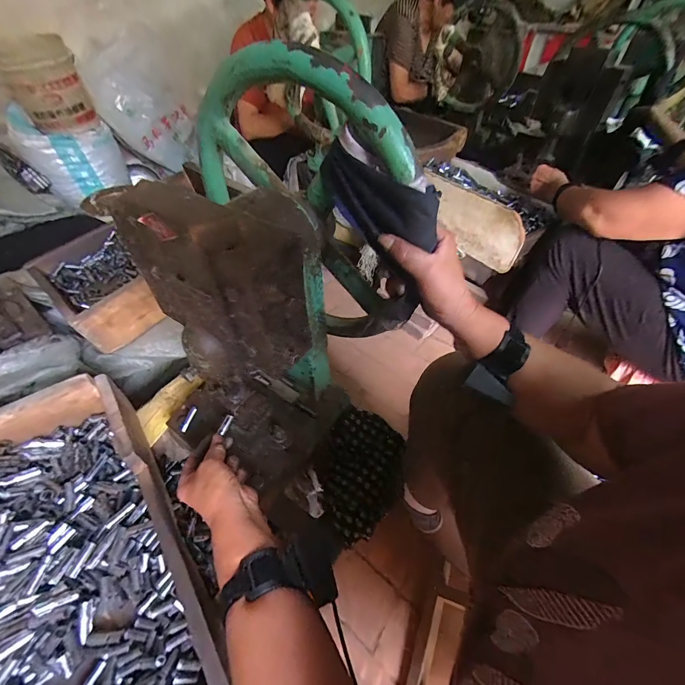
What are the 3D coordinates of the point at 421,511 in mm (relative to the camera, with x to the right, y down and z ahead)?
(177, 380, 758)

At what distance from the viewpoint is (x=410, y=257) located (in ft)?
1.12

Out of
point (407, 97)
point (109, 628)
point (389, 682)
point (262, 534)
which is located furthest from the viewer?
point (407, 97)

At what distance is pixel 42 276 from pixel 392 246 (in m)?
0.77

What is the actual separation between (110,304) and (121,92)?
1142 millimetres

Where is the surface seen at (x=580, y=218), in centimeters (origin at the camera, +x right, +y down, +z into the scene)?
(53.4, -27.8, 75.7)

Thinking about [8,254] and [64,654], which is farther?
[8,254]

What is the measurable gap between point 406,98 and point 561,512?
1.74 meters

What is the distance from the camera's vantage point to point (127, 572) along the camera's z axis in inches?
16.35

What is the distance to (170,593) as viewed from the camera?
15.61 inches

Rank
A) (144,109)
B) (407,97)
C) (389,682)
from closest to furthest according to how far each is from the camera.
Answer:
(389,682) → (144,109) → (407,97)

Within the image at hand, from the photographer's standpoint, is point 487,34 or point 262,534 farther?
point 487,34

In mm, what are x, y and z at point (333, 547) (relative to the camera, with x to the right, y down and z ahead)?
(-12, 275, 452)

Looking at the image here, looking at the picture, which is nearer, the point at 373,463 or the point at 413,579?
the point at 373,463

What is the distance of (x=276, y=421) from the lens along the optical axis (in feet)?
1.70

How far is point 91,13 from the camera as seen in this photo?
3.796 ft

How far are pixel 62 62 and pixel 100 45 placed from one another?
13.45 inches

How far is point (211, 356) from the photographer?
1.217ft

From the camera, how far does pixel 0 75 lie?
1012mm

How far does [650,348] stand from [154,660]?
1082mm

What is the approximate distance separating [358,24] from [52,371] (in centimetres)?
91.6

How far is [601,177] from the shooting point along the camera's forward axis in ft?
4.08

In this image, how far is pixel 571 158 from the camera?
3.827ft
